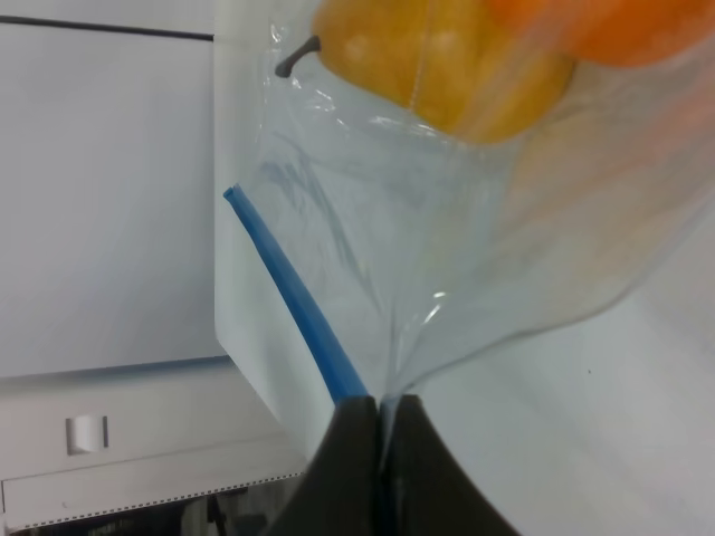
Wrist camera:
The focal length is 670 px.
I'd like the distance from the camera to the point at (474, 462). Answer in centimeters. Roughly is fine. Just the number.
33
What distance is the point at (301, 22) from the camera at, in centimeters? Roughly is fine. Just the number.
50
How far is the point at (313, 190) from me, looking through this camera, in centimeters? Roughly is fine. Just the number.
48
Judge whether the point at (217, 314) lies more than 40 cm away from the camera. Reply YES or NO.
YES
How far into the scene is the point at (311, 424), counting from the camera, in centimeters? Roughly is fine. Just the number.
51
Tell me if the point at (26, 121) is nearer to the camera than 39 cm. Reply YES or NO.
NO
